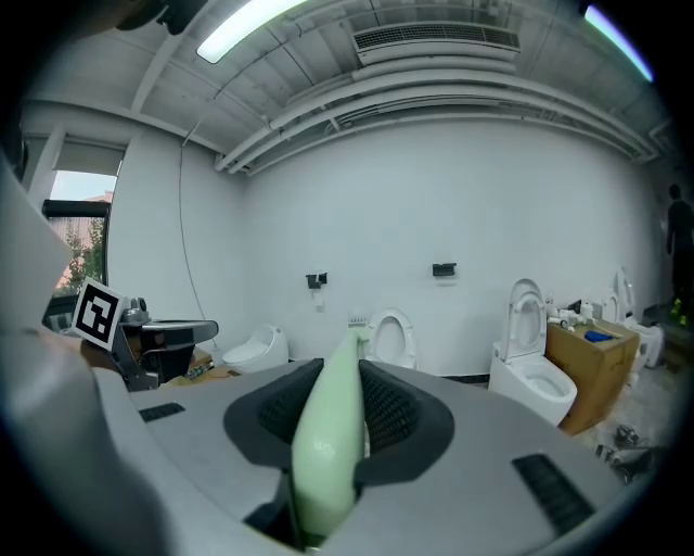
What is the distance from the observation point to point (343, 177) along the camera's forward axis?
1.485 m

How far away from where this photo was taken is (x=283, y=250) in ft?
5.799

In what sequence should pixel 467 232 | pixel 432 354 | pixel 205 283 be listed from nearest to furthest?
pixel 467 232
pixel 432 354
pixel 205 283

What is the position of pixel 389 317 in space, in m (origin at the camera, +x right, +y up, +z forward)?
(0.330, -0.259, 1.122)

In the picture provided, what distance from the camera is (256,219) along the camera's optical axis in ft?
6.206

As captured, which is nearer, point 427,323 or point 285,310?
point 427,323

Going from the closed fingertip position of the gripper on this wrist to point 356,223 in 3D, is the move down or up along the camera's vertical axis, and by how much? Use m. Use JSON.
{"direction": "up", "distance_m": 0.592}

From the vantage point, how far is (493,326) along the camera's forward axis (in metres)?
1.111

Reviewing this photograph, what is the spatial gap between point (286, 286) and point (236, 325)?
841 millimetres

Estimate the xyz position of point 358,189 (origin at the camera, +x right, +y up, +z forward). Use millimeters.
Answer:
(145, 874, 1444)

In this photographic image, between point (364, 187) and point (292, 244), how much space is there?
0.954 meters

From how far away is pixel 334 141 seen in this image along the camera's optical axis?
4.878ft

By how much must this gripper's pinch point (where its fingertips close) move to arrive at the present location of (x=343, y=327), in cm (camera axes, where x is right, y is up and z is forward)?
(0.7, -40.8, 148.8)

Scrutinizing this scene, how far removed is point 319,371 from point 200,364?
1.453 m

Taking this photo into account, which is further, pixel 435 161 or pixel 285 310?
pixel 285 310

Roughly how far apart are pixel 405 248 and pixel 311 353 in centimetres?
146.7

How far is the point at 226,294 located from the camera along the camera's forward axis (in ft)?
5.595

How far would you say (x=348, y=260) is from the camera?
1526 millimetres

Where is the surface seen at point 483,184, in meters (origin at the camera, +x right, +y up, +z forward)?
(1.230, 0.853, 1.057)

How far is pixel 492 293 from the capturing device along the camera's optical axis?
1.107 metres

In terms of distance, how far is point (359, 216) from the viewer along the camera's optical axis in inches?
57.48

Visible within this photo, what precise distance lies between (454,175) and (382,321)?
141.9 cm

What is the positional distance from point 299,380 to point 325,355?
70.06 inches

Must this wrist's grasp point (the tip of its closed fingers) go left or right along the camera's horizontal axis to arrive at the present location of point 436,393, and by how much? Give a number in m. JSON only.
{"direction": "right", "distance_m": 0.043}

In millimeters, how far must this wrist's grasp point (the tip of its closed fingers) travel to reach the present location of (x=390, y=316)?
1078

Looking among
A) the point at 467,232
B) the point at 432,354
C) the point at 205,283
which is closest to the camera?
the point at 467,232

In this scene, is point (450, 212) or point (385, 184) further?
point (385, 184)
